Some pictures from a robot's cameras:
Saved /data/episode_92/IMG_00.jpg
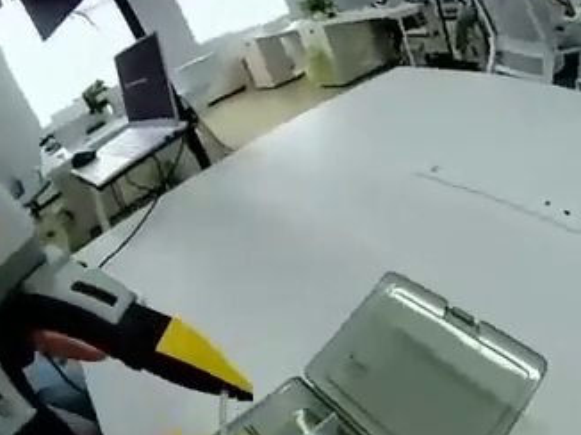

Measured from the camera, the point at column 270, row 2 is 4.82 metres away.
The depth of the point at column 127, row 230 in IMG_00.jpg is 0.73 metres.
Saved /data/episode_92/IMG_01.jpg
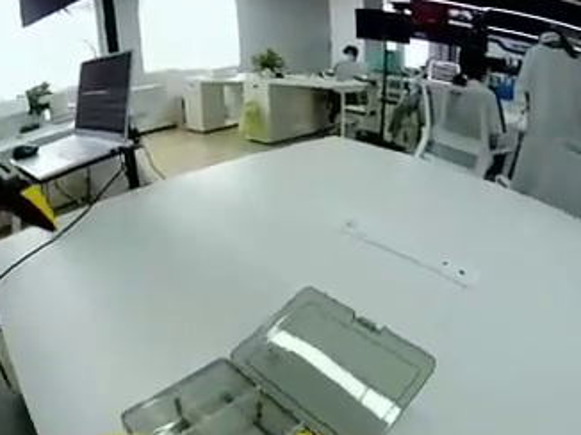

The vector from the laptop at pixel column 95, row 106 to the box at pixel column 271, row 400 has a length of 0.98 metres.
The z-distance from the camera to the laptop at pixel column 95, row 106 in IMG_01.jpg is 0.95 metres.
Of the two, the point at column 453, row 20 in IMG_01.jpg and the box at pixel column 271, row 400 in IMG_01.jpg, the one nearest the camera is the box at pixel column 271, row 400 in IMG_01.jpg.
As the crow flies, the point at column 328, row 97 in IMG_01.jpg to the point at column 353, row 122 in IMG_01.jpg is 0.46 metres.
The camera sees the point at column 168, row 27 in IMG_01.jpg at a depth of 4.52 metres.
